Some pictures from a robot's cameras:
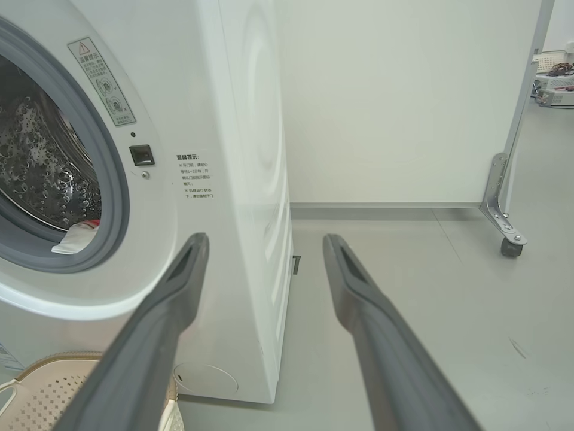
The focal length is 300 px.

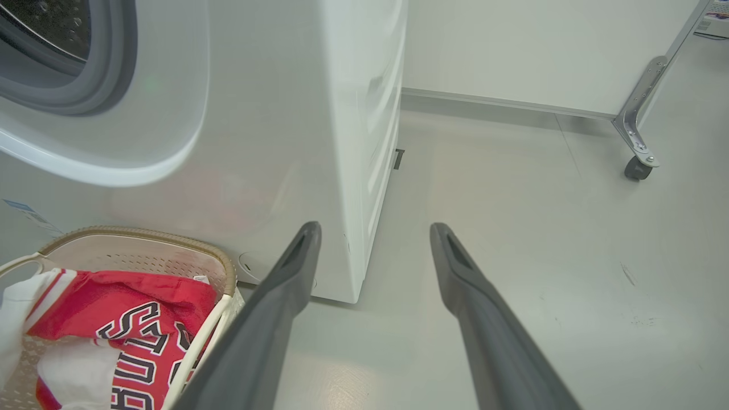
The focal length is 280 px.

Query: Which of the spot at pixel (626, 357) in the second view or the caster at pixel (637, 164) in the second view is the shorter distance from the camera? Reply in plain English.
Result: Of the spot at pixel (626, 357) in the second view and the caster at pixel (637, 164) in the second view, nearest the camera position is the spot at pixel (626, 357) in the second view.
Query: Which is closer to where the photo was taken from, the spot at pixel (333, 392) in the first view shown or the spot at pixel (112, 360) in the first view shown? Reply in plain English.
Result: Checking the spot at pixel (333, 392) in the first view shown against the spot at pixel (112, 360) in the first view shown, the one with less depth is the spot at pixel (112, 360) in the first view shown.
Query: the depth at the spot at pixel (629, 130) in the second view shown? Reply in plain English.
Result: The spot at pixel (629, 130) in the second view shown is at a depth of 679 mm.
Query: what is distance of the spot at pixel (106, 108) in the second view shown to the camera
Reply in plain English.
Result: The scene depth at the spot at pixel (106, 108) in the second view shown is 253 mm.
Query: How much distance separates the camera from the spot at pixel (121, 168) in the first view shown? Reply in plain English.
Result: From the lens, the spot at pixel (121, 168) in the first view shown is about 302 mm away.
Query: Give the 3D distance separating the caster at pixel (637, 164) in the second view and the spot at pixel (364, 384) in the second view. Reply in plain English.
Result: Straight-line distance, the caster at pixel (637, 164) in the second view to the spot at pixel (364, 384) in the second view: 771 mm.
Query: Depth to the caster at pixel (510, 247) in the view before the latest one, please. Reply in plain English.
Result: The distance from the camera to the caster at pixel (510, 247) in the view before the latest one is 812 mm.
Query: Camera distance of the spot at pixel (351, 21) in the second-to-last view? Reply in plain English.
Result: Seen from the camera, the spot at pixel (351, 21) in the second-to-last view lies at a depth of 749 mm.
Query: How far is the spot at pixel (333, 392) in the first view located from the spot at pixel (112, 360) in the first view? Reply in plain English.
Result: Measured in 3D, the distance from the spot at pixel (333, 392) in the first view to the spot at pixel (112, 360) in the first view is 567 mm.
